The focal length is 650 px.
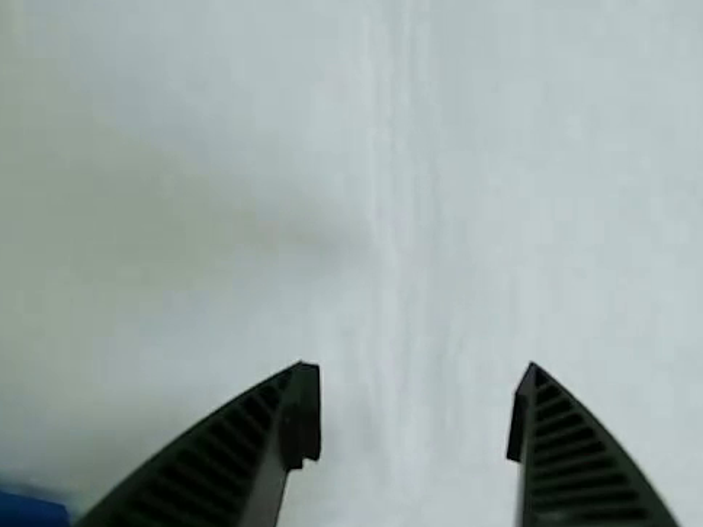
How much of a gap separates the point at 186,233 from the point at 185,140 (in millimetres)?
25

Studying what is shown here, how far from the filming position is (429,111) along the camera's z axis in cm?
16.8

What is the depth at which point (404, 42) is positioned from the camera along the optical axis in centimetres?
16.6

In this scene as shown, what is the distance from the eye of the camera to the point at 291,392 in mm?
120

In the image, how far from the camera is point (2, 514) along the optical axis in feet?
0.615

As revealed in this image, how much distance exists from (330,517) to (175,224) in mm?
94

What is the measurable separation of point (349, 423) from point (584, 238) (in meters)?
0.080

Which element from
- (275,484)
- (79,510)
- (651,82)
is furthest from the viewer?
(79,510)

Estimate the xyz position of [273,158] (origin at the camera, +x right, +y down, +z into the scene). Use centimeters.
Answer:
(-2.0, -2.7, 17.4)

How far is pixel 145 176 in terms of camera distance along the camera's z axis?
0.585 ft

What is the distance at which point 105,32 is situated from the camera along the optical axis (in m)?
0.174

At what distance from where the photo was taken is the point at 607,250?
16.8 cm

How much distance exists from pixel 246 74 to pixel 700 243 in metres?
0.122

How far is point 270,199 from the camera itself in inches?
6.91

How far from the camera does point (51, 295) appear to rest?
0.186m

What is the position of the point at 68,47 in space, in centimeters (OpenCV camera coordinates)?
(-7.4, -5.7, 17.6)

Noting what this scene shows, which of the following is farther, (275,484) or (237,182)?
(237,182)

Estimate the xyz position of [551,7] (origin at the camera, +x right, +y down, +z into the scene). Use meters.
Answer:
(0.048, -0.061, 0.162)

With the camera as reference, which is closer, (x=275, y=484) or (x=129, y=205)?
(x=275, y=484)

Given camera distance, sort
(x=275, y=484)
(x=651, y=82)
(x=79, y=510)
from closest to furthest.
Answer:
(x=275, y=484) < (x=651, y=82) < (x=79, y=510)

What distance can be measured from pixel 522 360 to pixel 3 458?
0.155 metres

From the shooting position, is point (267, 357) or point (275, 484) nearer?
point (275, 484)

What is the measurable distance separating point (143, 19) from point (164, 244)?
0.191ft
